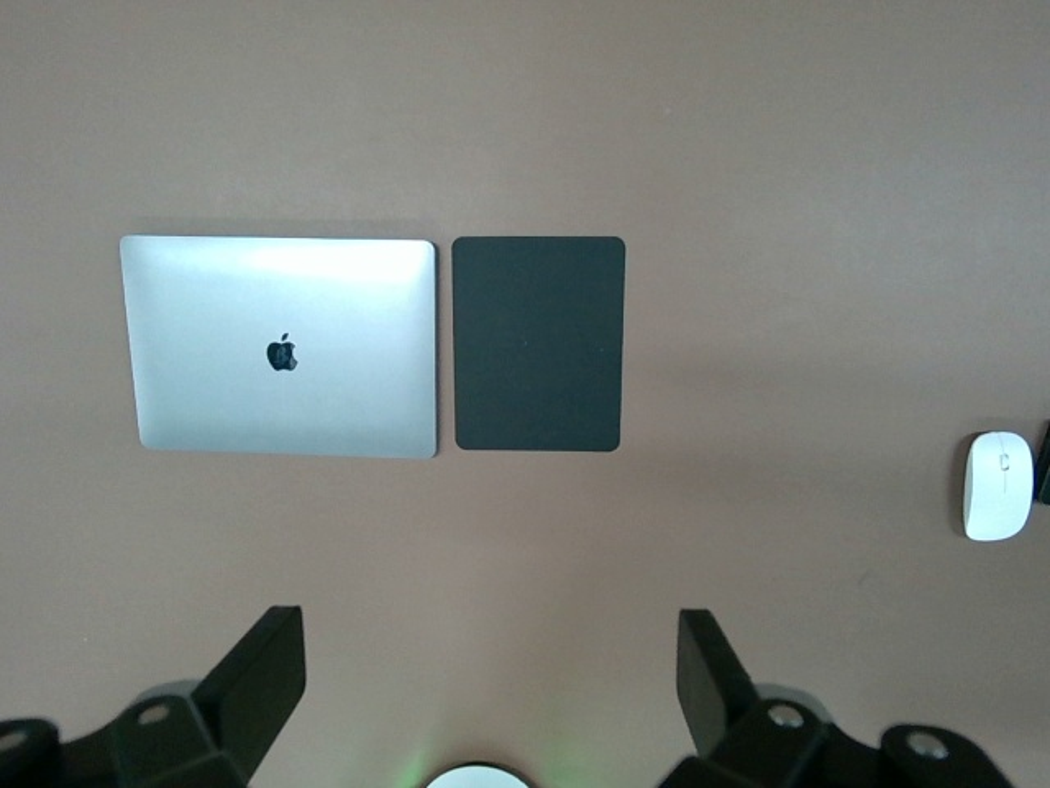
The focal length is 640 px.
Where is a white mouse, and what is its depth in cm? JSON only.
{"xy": [996, 493], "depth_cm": 60.9}
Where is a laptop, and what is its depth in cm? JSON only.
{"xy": [283, 345], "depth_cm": 61.6}
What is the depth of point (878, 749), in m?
0.104
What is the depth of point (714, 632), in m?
0.138
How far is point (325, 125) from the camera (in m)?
0.582
